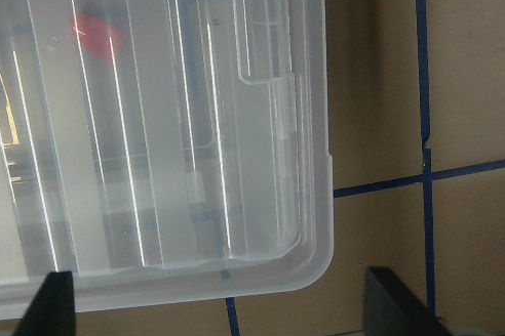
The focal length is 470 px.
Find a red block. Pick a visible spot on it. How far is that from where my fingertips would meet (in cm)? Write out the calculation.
Where the fingertips would meet: pixel (216, 283), depth ~ 16.0 cm
Red block: pixel (90, 36), depth ~ 39.5 cm
Forward = object depth - fingertip depth = 39.5 - 16.0 = 23.5 cm
Right of the fingertips ~ -8.9 cm
Down from the fingertips ~ -11.8 cm
Straight-line distance = sqrt(forward**2 + right**2 + down**2) = sqrt(23.5**2 + (-8.9)**2 + (-11.8)**2) = 27.8 cm
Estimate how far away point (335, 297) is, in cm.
56.7
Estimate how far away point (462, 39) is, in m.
0.491
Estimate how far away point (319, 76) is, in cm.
31.1
